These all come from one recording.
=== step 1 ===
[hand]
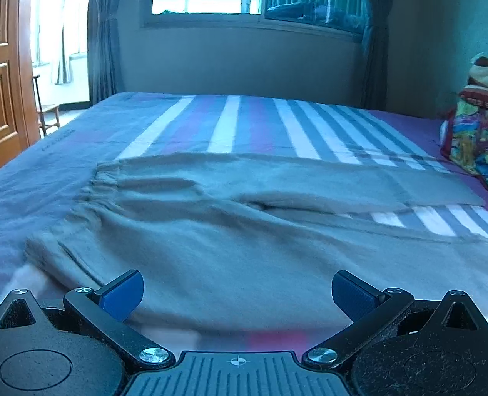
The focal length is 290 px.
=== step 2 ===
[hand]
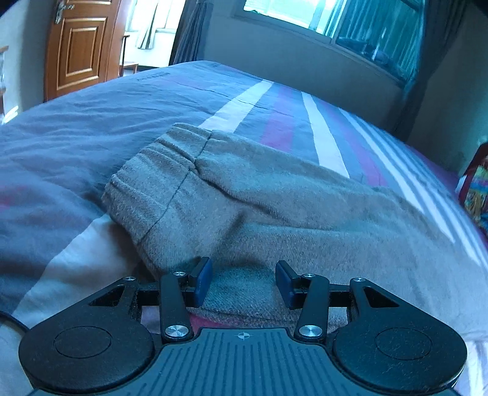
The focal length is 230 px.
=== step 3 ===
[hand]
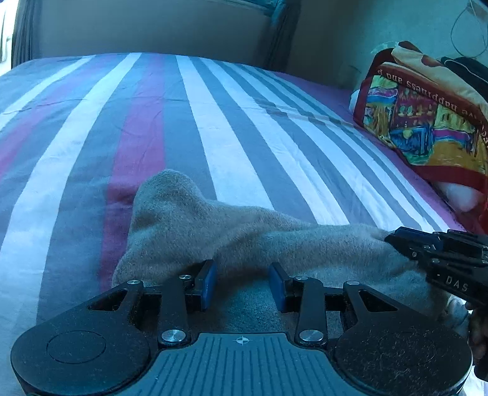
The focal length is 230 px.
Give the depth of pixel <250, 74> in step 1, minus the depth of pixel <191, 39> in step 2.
452 mm
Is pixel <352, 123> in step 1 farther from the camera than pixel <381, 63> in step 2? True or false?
false
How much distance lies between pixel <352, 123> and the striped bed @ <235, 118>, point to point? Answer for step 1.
379 mm
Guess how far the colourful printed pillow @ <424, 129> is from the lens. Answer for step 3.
529 mm
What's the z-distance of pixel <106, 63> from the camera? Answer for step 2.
1531 mm
